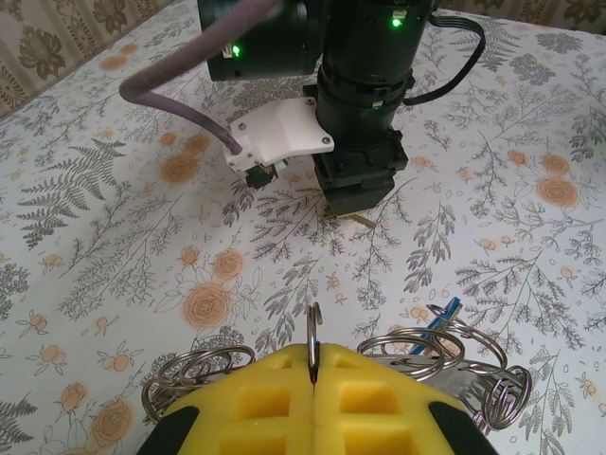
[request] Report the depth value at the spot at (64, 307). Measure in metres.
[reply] 0.319 metres
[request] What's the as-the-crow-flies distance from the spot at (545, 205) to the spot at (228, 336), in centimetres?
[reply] 32.7 centimetres
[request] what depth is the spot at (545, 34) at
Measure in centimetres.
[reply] 54.4 centimetres
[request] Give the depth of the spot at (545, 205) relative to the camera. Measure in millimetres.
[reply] 363 millimetres
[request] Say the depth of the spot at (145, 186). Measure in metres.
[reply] 0.398 metres
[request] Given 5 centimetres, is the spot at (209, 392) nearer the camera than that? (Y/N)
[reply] N
